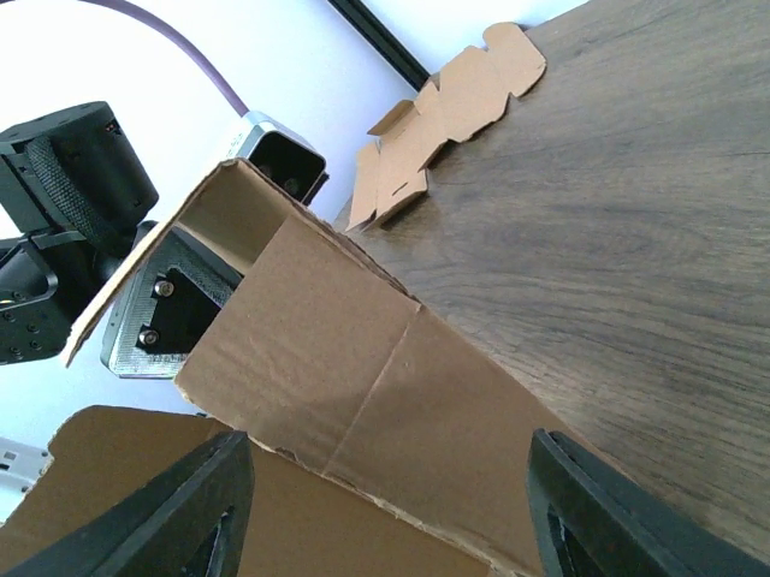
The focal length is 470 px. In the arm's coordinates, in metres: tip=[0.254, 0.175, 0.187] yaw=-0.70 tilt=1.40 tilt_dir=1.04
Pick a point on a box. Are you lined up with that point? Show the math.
Box: pixel (391, 433)
Spot straight below the gripper: below the picture
Error right in the picture ~ -0.010 m
Error up in the picture ~ 0.015 m
Picture right, in the arm's axes = (cos(yaw), sin(yaw)) = (cos(-0.70), sin(-0.70)) = (0.765, -0.644)
Picture up, in the arm's axes = (-sin(yaw), cos(yaw)) = (0.644, 0.765)
Move = error right * picture right + error up * picture up = -0.010 * (0.765, -0.644) + 0.015 * (0.644, 0.765) = (0.002, 0.018) m
New position = tip + move = (0.254, 0.175) + (0.002, 0.018) = (0.256, 0.193) m
Length of the move = sqrt(0.002**2 + 0.018**2) = 0.018 m
Lined up (within 0.02 m)? 0.018 < 0.02, so yes
